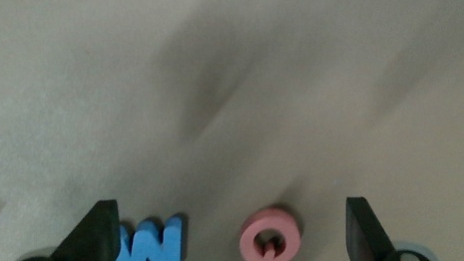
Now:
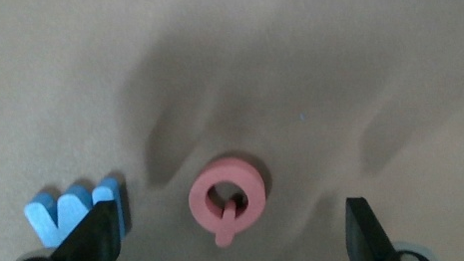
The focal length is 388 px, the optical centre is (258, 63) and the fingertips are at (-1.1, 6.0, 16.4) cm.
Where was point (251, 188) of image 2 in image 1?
[290, 235]
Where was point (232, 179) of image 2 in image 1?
[273, 226]
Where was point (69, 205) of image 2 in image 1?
[143, 240]
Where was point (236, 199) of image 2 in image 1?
[274, 241]
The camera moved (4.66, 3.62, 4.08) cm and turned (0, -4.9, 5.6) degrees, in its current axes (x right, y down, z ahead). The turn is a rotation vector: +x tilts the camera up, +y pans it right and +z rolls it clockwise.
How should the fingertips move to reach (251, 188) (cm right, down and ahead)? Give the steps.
Same point in image 1: (290, 235)
Lens distortion: small
Corrected for the turn = (290, 235) rotated by (0, 4.9, -5.6) degrees = (341, 232)
Disparity in x = 341 - 251 = 90 px
Pixels from centre = 341 - 258 = 83 px
Depth = (focal length * move right - pixels from centre * move ahead) / disparity = (388 * 4.66 - 83 * 4.08) / 90 = (1808.08 - 338.64) / 90 = 1469.44 / 90 = 16.3 cm
Right of the camera = (x - centre x) * depth / focal length = (251 - 258) * 16.3 / 388 = -0.3 cm
Down from the camera = (y - centre y) * depth / focal length = (188 - 63) * 16.3 / 388 = 5.3 cm
From the fingertips = (right, down, depth) - fingertips = (-0.3, 5.3, 16.3) - (-1.1, 6.0, 16.4) = (0.8, -0.7, -0.1) cm
Between the fingers? yes
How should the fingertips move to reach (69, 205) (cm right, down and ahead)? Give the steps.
Same point in image 1: (143, 240)
Lens distortion: small
Corrected for the turn = (143, 240) rotated by (0, 4.9, -5.6) degrees = (196, 245)
Disparity in x = 196 - 69 = 127 px
Pixels from centre = 196 - 258 = -62 px
Depth = (focal length * move right - pixels from centre * move ahead) / disparity = (388 * 4.66 - (-62) * 4.08) / 127 = (1808.08 - (-252.96)) / 127 = 2061.04 / 127 = 16.2 cm
Right of the camera = (x - centre x) * depth / focal length = (69 - 258) * 16.2 / 388 = -7.9 cm
Down from the camera = (y - centre y) * depth / focal length = (205 - 63) * 16.2 / 388 = 5.9 cm
From the fingertips = (right, down, depth) - fingertips = (-7.9, 5.9, 16.2) - (-1.1, 6.0, 16.4) = (-6.8, -0.1, -0.2) cm
Between the fingers? no
